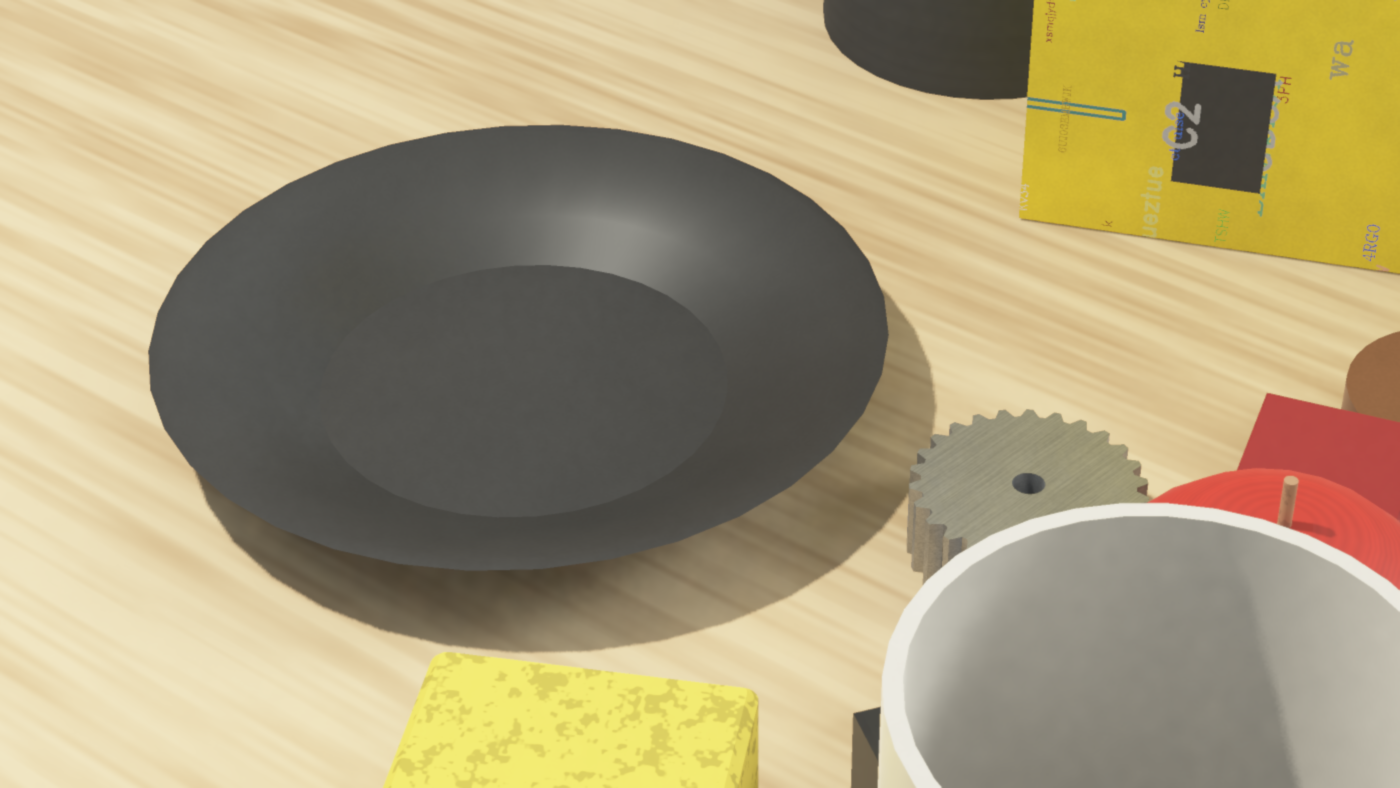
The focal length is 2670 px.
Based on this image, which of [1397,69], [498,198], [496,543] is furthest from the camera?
[498,198]

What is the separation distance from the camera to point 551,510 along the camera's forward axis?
0.574 metres

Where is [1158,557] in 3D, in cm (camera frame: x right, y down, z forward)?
(7.2, 2.6, 41.9)

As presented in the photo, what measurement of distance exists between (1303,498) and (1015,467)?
0.091 metres

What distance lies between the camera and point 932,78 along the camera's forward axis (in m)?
0.708

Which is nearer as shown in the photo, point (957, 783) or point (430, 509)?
point (957, 783)

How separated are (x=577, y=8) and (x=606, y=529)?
23.8 centimetres

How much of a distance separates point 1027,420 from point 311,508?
0.154 m

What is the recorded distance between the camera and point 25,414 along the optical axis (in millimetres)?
610

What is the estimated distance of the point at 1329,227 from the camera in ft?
2.103

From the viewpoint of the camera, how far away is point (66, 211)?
67.4cm

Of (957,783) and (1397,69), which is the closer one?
(957,783)

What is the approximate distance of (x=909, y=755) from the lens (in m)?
0.375

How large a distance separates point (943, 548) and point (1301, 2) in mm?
161

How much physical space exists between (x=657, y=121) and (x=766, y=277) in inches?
3.64

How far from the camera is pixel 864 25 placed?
2.341ft

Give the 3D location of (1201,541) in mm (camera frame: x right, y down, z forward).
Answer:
(78, 23, 416)

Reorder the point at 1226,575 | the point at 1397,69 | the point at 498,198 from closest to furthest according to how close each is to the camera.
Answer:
the point at 1226,575, the point at 1397,69, the point at 498,198

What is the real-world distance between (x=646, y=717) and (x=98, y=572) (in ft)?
0.486

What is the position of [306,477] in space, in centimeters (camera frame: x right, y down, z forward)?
(-8.5, 1.8, 57.4)

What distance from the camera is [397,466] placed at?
58.7cm

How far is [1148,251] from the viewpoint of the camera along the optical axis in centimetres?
65.3
